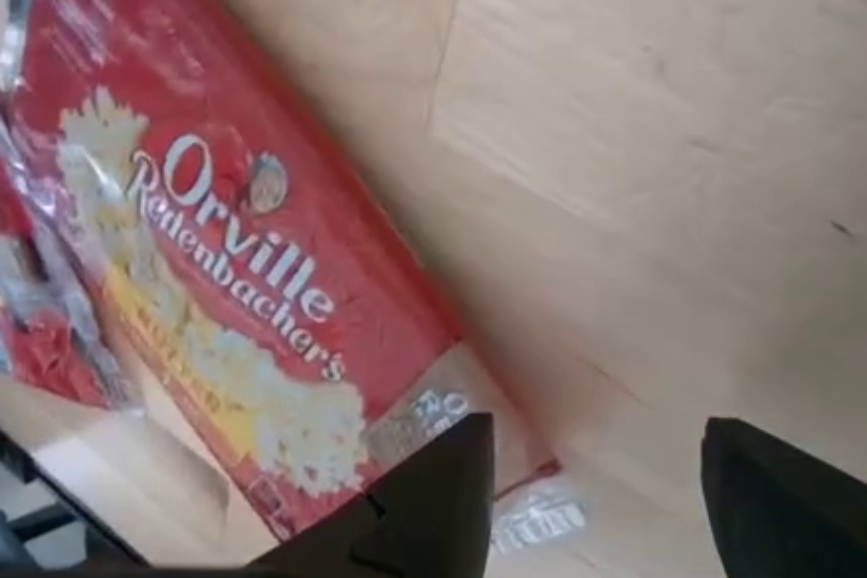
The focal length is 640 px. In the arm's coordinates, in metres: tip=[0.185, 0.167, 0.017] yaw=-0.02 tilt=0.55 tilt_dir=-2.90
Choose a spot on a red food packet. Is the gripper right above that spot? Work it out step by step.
Red food packet: pixel (246, 262)
Going straight down, the gripper lands at: (635, 381)
Gap right in the image ≈ -0.080 m
Gap up in the image ≈ 0.016 m
Image right, in the arm's axes = (cos(yaw), sin(yaw)) = (cos(-0.02), sin(-0.02)) = (1.000, -0.020)
Image up, in the arm's axes = (-sin(yaw), cos(yaw)) = (0.020, 1.000)
Move = gap right * image right + gap up * image up = -0.080 * (1.000, -0.020) + 0.016 * (0.020, 1.000) = (-0.080, 0.018) m
Target = tip + move = (0.185, 0.167) + (-0.080, 0.018) = (0.105, 0.185) m
Distance to move = sqrt((-0.080)^2 + 0.018^2) = 0.082 m
Lined up (within 0.02 m)? 0.082 >= 0.02, so no
